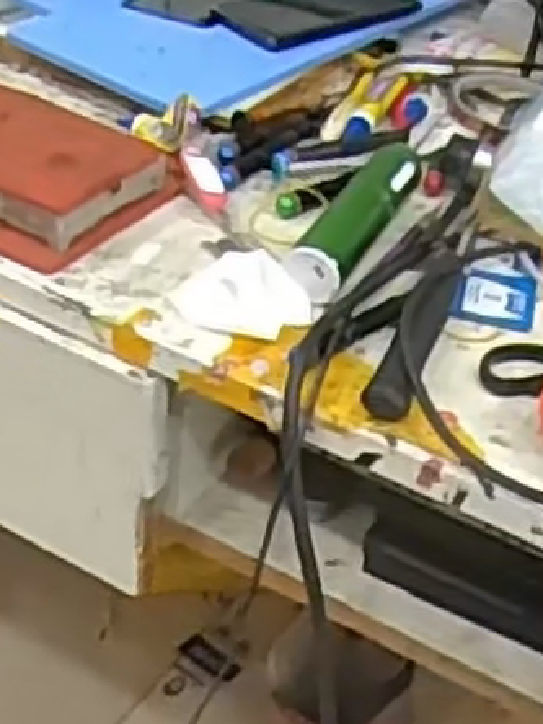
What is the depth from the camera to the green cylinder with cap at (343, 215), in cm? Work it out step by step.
Opposite edges: (415, 152), (301, 286)
Real size across the line of sight ≈ 10.3 cm
Size in the image = sqrt((415 - 301)^2 + (286 - 152)^2) = 176 px
Focal length ≈ 1260 px
Distance = focal length * real size / size in the image = 1260 * 10.3 / 176 = 73.7 cm
